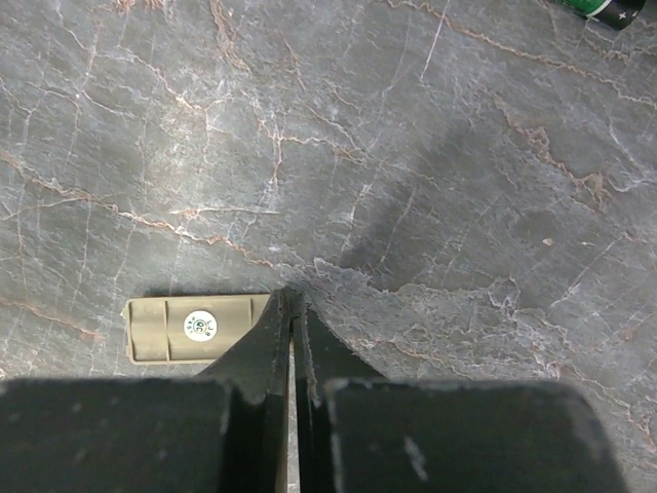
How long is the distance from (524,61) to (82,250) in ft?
0.51

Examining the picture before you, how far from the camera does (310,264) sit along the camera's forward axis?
15.2 centimetres

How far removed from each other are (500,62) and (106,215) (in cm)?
13.6

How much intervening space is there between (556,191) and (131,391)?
0.15 metres

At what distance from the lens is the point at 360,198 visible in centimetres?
14.7

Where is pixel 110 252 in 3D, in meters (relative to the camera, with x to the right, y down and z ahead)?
(-0.076, 0.002, 0.150)

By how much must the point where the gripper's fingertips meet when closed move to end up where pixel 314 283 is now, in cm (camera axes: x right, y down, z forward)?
(0.7, -0.4, 0.4)

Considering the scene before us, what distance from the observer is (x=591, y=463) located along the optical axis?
32 millimetres

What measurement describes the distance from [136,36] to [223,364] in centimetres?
10.9

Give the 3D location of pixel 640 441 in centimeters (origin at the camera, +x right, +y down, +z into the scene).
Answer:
(11.3, 7.1, 16.8)

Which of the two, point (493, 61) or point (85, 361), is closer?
point (493, 61)

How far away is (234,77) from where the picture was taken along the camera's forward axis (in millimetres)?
138

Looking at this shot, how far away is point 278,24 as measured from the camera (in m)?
0.13

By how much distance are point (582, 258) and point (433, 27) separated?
8.9 centimetres

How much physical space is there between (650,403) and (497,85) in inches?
4.91

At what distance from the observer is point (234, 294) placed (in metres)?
0.15

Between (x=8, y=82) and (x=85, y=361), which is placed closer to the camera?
(x=8, y=82)

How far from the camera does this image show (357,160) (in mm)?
144

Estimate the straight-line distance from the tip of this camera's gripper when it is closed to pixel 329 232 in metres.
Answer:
0.03

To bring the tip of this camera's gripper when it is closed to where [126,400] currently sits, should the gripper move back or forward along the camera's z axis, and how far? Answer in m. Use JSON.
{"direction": "back", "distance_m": 0.116}

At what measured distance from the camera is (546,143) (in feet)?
0.47

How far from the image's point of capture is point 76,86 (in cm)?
13.7

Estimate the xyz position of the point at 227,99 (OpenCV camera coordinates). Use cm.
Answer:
(-3.2, -4.7, 13.9)

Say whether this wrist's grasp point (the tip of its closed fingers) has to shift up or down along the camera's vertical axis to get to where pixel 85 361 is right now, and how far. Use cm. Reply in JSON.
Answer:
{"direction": "down", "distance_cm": 2.6}
